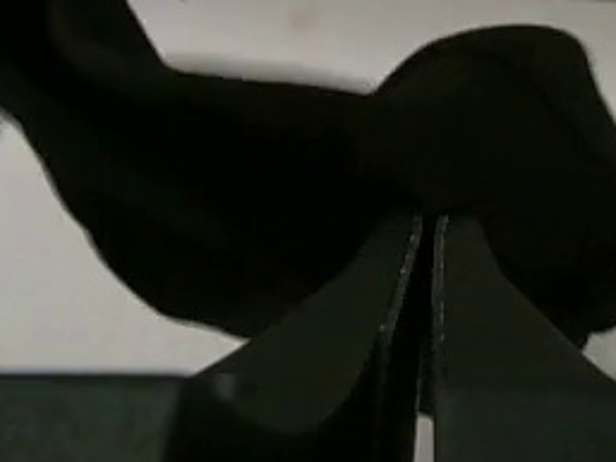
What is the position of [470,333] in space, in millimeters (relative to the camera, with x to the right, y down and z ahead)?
(16, 10, 91)

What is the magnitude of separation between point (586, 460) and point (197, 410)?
1.6 centimetres

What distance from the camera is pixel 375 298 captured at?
0.10 m

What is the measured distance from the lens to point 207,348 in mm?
718

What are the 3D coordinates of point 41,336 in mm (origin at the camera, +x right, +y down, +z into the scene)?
(-203, 79, 794)

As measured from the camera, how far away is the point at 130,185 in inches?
6.61

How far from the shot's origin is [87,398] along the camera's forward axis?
0.04 meters

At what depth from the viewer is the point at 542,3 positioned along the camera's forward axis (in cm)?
75.1

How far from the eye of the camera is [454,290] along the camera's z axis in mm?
103

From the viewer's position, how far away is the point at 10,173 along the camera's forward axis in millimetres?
917

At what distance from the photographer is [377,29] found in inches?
32.00

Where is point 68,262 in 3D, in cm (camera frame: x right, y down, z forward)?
(-19.2, 2.2, 82.4)

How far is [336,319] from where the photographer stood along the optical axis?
0.10 meters
